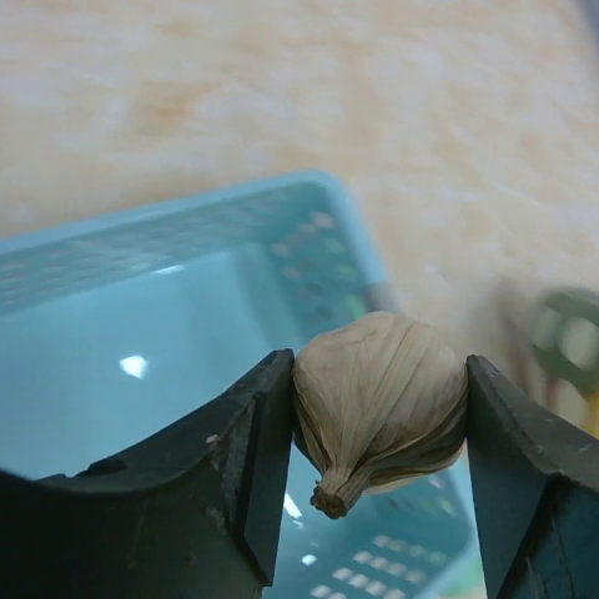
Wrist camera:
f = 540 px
Would getting the basket at <35, 343> to the garlic bulb involve moving it closer to the camera or farther from the camera?
Closer.
Would the garlic bulb turn out narrow enough for fingers spreading to 4 inches?
Yes.
in the image, relative to the garlic bulb, is the basket at <35, 343> left or right?
Left.
